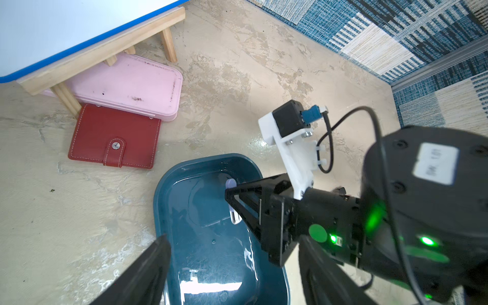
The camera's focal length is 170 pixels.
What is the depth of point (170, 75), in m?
0.295
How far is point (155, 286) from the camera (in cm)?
8.1
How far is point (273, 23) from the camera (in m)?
0.497
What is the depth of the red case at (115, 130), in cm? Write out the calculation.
Actual span ≈ 7.9 cm
Edge pixels: (109, 165), (119, 110)
Apparent span = √((119 − 109)² + (165 − 110)²) = 56 px
Depth = focal length × actual span ÷ apparent span = 170 × 7.9 ÷ 56 = 24.0 cm
